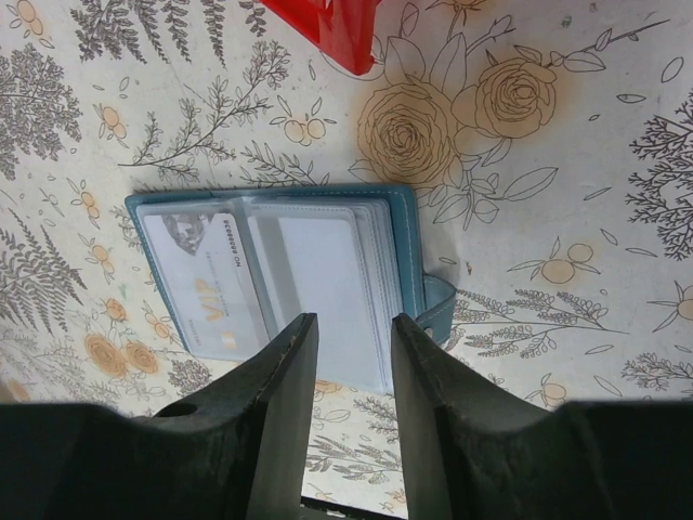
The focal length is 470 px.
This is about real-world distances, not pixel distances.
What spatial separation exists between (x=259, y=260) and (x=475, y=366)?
114 millimetres

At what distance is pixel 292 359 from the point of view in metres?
0.101

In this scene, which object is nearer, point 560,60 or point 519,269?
point 560,60

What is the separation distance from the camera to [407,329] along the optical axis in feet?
0.402

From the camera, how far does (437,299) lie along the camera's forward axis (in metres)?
0.200

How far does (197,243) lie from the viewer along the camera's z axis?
0.762 feet

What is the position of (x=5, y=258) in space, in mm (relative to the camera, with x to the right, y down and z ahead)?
(-247, -1, 341)

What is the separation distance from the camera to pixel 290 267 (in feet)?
0.693

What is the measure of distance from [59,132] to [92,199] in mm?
39

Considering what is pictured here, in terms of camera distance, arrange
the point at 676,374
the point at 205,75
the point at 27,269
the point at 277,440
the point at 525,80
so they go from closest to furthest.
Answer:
1. the point at 277,440
2. the point at 525,80
3. the point at 676,374
4. the point at 205,75
5. the point at 27,269

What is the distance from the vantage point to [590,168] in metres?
0.156

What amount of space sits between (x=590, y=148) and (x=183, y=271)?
0.194 meters

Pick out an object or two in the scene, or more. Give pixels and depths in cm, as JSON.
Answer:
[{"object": "floral-printed tablecloth", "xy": [596, 163], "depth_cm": 15.5}]

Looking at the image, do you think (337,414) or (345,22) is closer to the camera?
(345,22)

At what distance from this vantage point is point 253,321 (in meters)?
0.244

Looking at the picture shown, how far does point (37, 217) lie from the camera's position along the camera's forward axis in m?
0.301

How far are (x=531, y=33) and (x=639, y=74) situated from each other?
0.035 m

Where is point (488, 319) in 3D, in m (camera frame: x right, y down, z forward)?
(0.061, 0.025, 0.200)
